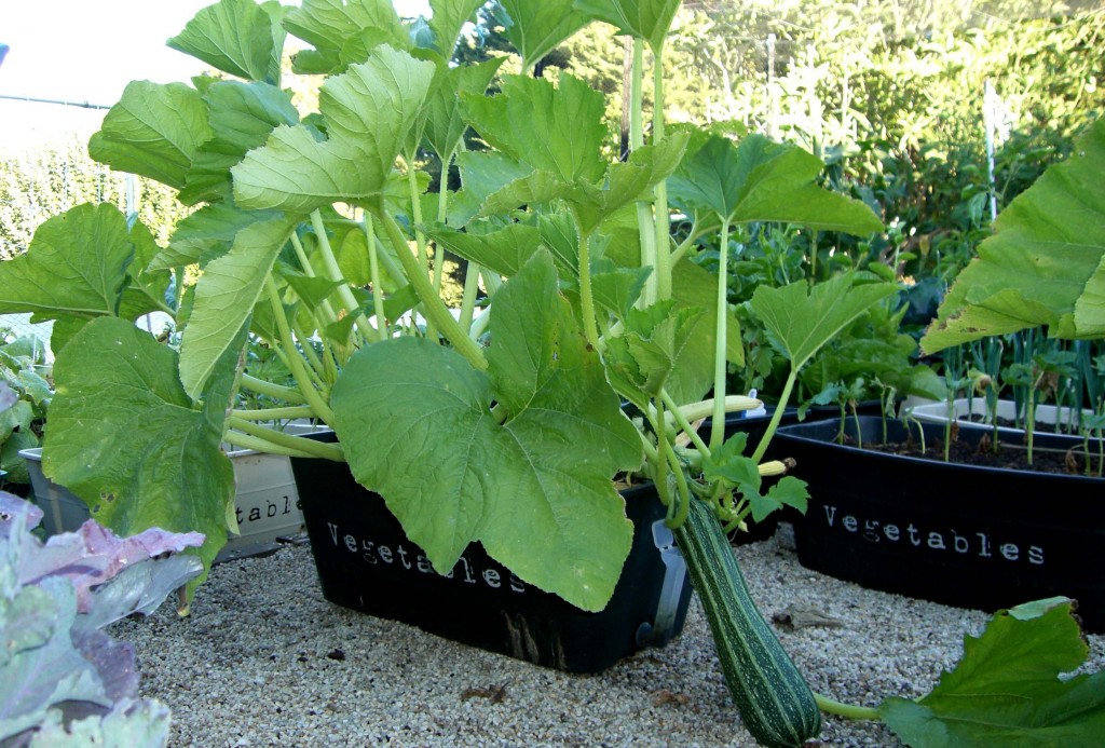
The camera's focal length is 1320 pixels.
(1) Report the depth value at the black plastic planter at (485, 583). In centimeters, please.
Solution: Roughly 163.3 cm from the viewpoint.
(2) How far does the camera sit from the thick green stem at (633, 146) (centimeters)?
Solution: It's about 160.5 cm away.
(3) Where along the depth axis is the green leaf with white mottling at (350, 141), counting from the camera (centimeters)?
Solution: Around 131.8 cm.
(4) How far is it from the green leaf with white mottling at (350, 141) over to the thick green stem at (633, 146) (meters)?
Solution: Somewhere around 0.418 m.
